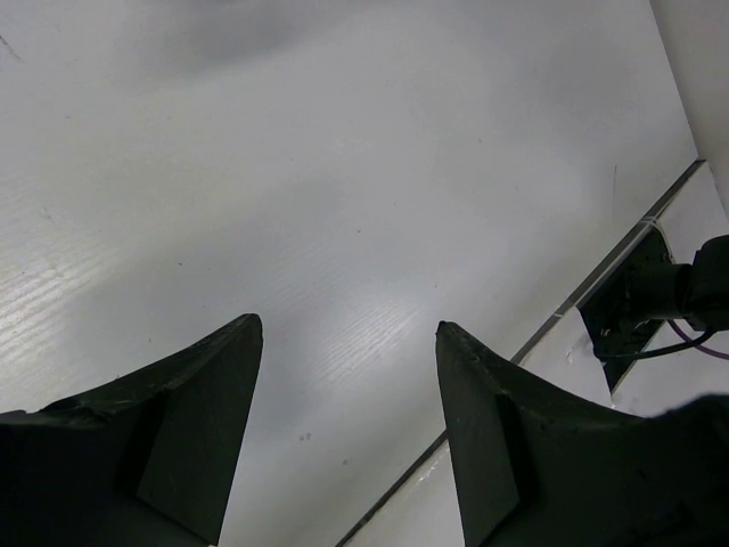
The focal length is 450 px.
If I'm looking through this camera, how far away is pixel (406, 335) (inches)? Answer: Roughly 14.6 in
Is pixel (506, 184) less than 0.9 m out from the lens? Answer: Yes
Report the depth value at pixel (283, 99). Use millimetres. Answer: Roughly 325 mm
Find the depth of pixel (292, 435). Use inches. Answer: Roughly 12.4 in
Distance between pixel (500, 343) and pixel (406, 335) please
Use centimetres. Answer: Roughly 11.3 cm
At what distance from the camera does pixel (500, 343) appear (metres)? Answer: Roughly 0.428 m
